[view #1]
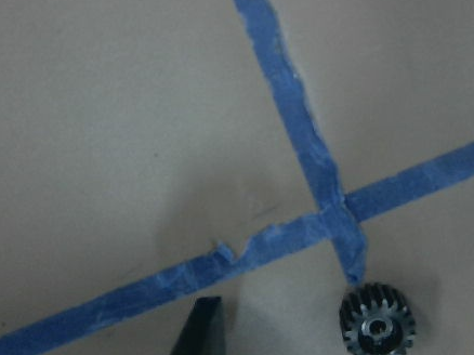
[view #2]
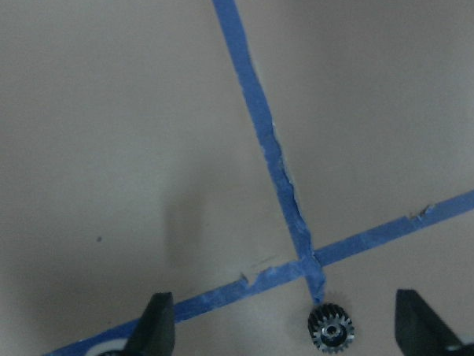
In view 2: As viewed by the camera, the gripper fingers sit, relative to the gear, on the left.
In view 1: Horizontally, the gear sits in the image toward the right.
